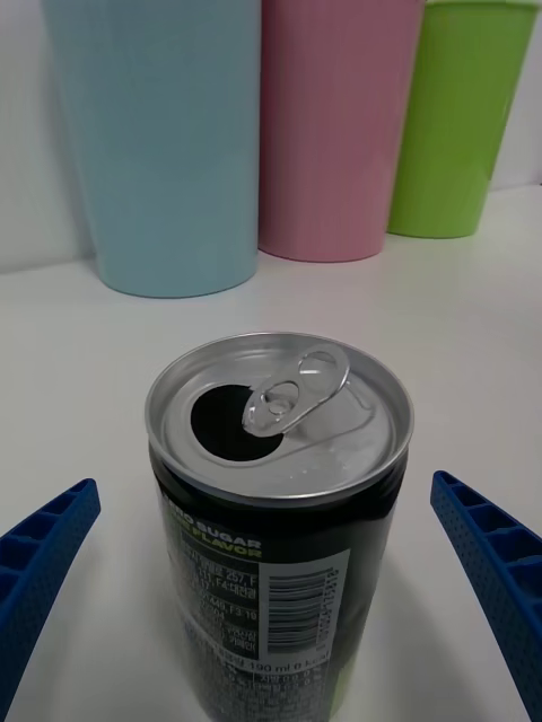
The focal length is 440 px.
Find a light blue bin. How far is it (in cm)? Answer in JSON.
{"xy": [163, 124], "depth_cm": 30.9}
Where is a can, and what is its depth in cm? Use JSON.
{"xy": [277, 492], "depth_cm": 7.1}
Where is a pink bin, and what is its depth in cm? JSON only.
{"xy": [333, 96], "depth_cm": 37.4}
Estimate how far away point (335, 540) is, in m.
0.075
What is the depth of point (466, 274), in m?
0.434
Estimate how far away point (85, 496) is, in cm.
13.7
